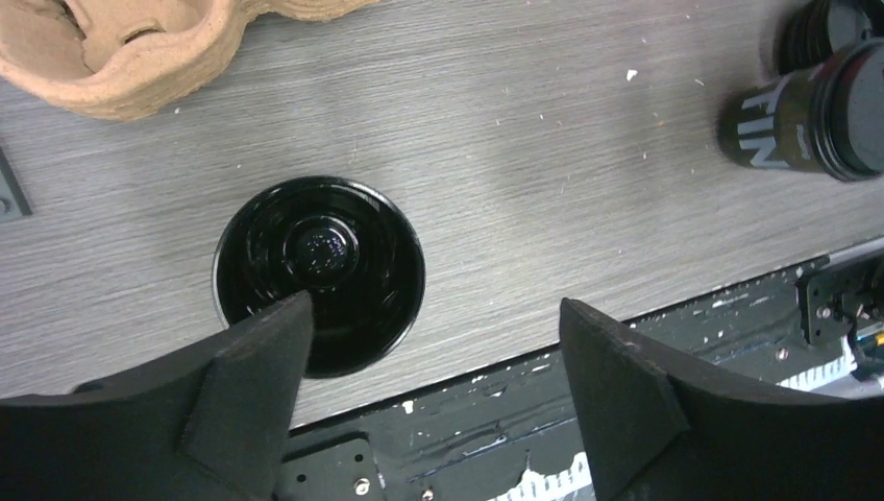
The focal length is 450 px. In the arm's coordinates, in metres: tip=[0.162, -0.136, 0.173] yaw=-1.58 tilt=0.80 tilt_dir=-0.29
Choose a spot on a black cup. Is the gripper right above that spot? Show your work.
Black cup: pixel (802, 124)
Where the gripper would land: (391, 272)
Error right in the image: about 0.270 m
Error up in the image: about 0.086 m
Image right, in the arm's axes = (cos(yaw), sin(yaw)) = (cos(-1.58), sin(-1.58)) = (-0.009, -1.000)
Image up, in the arm's axes = (-sin(yaw), cos(yaw)) = (1.000, -0.009)
Move = error right * image right + error up * image up = 0.270 * (-0.009, -1.000) + 0.086 * (1.000, -0.009) = (0.084, -0.271) m
Target = tip + move = (0.162, -0.136) + (0.084, -0.271) = (0.246, -0.407) m
Distance to move = sqrt(0.084^2 + (-0.271)^2) = 0.284 m
Lined up (within 0.02 m)? 0.284 >= 0.02, so no
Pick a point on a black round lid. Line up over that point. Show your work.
Black round lid: pixel (857, 103)
Where the gripper would land: (391, 272)
Error right in the image: about 0.284 m
Error up in the image: about 0.096 m
Image right, in the arm's axes = (cos(yaw), sin(yaw)) = (cos(-1.58), sin(-1.58)) = (-0.009, -1.000)
Image up, in the arm's axes = (-sin(yaw), cos(yaw)) = (1.000, -0.009)
Move = error right * image right + error up * image up = 0.284 * (-0.009, -1.000) + 0.096 * (1.000, -0.009) = (0.093, -0.285) m
Target = tip + move = (0.162, -0.136) + (0.093, -0.285) = (0.255, -0.421) m
Distance to move = sqrt(0.093^2 + (-0.285)^2) = 0.300 m
Already lined up (within 0.02 m)? 0.300 >= 0.02, so no
